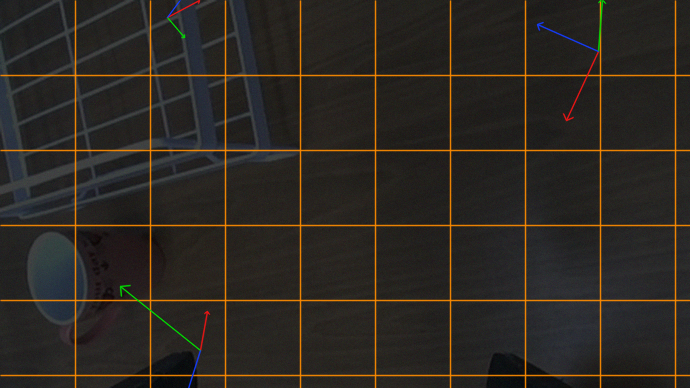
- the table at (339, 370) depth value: 435 mm
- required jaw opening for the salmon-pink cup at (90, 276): 87 mm
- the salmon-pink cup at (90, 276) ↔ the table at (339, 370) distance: 190 mm
